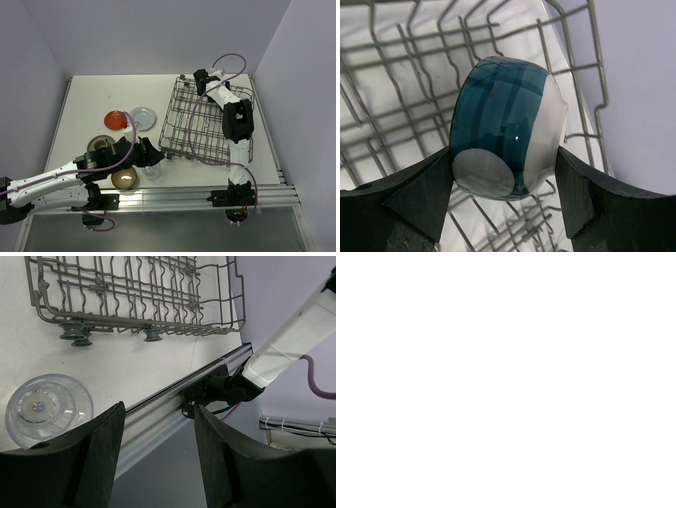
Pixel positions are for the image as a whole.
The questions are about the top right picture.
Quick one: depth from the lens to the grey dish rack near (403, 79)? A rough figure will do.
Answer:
In this image, the depth of the grey dish rack near (403, 79) is roughly 7 in.
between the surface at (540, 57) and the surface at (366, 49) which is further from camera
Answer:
As for the surface at (540, 57) and the surface at (366, 49), the farther away is the surface at (540, 57).
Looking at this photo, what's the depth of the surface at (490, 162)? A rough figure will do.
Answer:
The distance from the camera to the surface at (490, 162) is 5 in.
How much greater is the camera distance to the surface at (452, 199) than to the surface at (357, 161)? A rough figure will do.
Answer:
Seen from the camera, the surface at (452, 199) lies further off than the surface at (357, 161) by about 2 in.
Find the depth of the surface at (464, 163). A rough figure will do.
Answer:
As far as I can tell, the surface at (464, 163) is 5 in from the camera.
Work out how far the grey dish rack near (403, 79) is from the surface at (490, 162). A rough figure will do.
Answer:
The distance of the grey dish rack near (403, 79) from the surface at (490, 162) is about 5 in.
